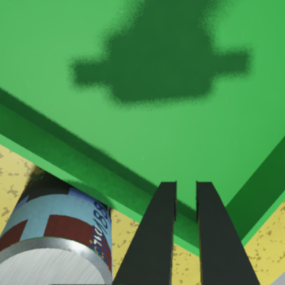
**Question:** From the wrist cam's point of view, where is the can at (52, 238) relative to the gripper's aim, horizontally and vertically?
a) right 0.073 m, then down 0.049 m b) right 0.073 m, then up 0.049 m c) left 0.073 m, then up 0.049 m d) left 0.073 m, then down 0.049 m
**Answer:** d

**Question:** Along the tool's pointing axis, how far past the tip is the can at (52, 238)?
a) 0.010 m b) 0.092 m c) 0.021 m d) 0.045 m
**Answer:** c

